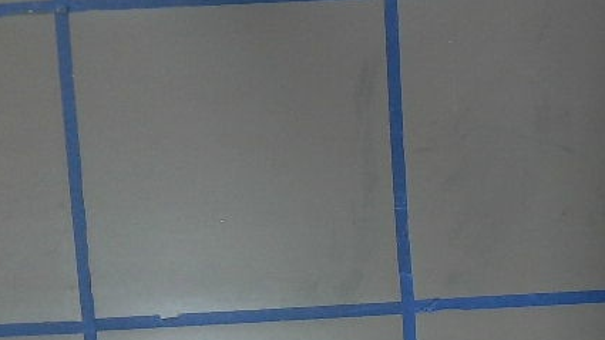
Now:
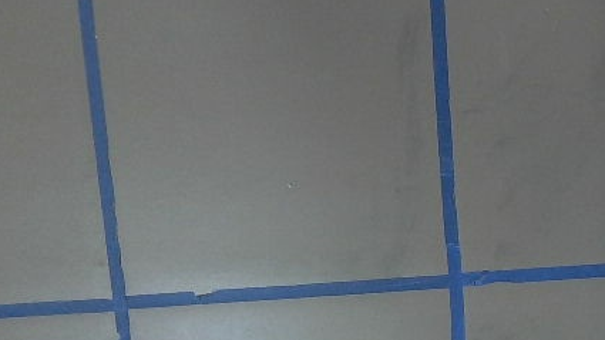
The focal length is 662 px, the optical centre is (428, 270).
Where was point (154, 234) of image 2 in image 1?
[123, 260]
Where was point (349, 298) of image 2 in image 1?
[307, 322]
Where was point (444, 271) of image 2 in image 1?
[398, 298]
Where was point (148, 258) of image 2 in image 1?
[117, 282]
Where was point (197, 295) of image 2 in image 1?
[162, 318]
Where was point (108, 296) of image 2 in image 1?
[78, 318]
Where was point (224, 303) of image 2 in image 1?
[188, 326]
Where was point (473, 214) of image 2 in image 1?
[425, 245]
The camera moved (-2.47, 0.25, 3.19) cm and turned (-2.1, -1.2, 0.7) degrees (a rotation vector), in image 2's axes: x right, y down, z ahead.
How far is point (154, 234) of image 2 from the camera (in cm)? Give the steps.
In image 1: (123, 260)
Lens distortion: small
With the camera's turn undone = (123, 260) rotated by (2.1, 1.2, -0.7) degrees = (139, 240)
Shift in x = 139 − 154 = -15 px
Pixels from centre = 139 − 428 = -289 px
Depth = (focal length × move right − pixels from centre × move ahead) ÷ shift = (662 × (-2.47) − (-289) × 3.19) ÷ (-15) = (-1635.14 − (-921.91)) ÷ (-15) = -713.23 ÷ (-15) = 47.5 cm
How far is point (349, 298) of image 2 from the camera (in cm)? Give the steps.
In image 1: (307, 322)
Lens distortion: small
With the camera's turn undone = (307, 322) rotated by (2.1, 1.2, -0.7) degrees = (322, 299)
Shift in x = 322 − 349 = -27 px
Pixels from centre = 322 − 428 = -106 px
Depth = (focal length × move right − pixels from centre × move ahead) ÷ shift = (662 × (-2.47) − (-106) × 3.19) ÷ (-27) = (-1635.14 − (-338.14)) ÷ (-27) = -1297 ÷ (-27) = 48.0 cm
